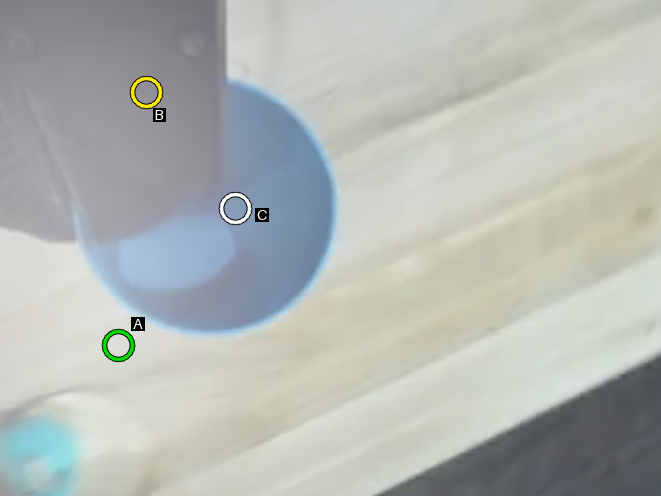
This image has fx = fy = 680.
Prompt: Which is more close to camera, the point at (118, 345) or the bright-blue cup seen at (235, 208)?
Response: the bright-blue cup seen at (235, 208)

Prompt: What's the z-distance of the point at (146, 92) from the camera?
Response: 5.1 inches

